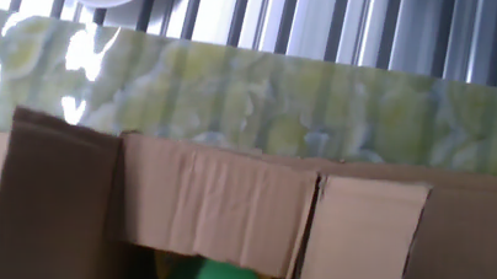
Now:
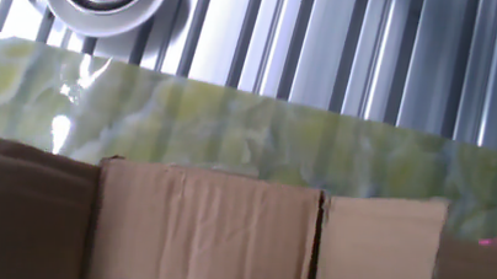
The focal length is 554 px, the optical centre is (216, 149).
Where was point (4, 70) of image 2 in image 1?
[23, 45]
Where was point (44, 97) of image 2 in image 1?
[61, 67]
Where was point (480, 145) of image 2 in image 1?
[469, 81]
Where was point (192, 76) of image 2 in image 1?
[195, 38]
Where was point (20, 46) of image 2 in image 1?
[37, 23]
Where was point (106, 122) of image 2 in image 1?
[118, 85]
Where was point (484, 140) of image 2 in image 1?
[473, 74]
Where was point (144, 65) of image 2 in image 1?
[150, 31]
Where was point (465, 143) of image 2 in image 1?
[454, 81]
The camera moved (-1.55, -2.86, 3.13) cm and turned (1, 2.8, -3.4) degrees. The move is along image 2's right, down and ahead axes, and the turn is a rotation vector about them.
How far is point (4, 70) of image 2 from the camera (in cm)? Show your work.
In image 1: (23, 45)
Lens distortion: small
Without the rotation = (23, 45) rotated by (-1, -2.8, 3.4) degrees = (-1, 41)
Shift in y = 41 - 70 = -29 px
Pixels from centre = 41 - 149 = -108 px
Depth = (focal length * move down - pixels from centre * move ahead) / shift = (554 * (-2.86) - (-108) * 3.13) / (-29) = (-1584.44 - (-338.04)) / (-29) = -1246.4 / (-29) = 43.0 cm
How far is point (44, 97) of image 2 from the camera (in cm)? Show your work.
In image 1: (61, 67)
Lens distortion: small
Without the rotation = (61, 67) rotated by (-1, -2.8, 3.4) degrees = (37, 66)
Shift in y = 66 - 97 = -31 px
Pixels from centre = 66 - 149 = -83 px
Depth = (focal length * move down - pixels from centre * move ahead) / shift = (554 * (-2.86) - (-83) * 3.13) / (-31) = (-1584.44 - (-259.79)) / (-31) = -1324.65 / (-31) = 42.7 cm
